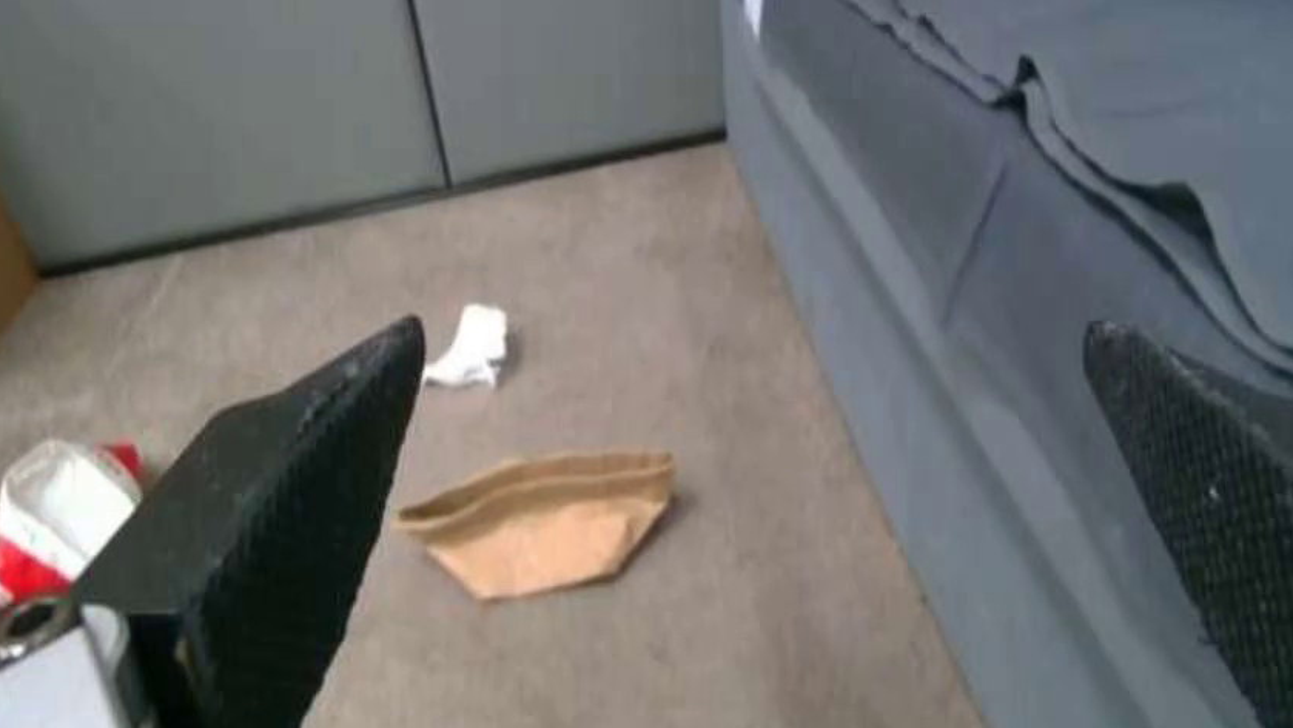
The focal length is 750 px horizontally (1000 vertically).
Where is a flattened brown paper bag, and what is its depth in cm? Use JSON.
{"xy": [540, 539], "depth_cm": 60.1}
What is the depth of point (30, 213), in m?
0.989
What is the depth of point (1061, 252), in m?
0.320
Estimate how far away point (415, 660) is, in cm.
54.8
